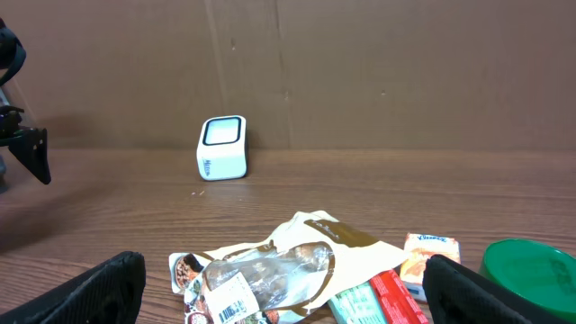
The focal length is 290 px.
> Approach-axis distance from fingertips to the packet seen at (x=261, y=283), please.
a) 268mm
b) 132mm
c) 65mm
b) 132mm
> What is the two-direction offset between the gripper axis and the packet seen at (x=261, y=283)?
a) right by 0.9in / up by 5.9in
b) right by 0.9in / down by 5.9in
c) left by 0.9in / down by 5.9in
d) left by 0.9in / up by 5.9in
c) left by 0.9in / down by 5.9in
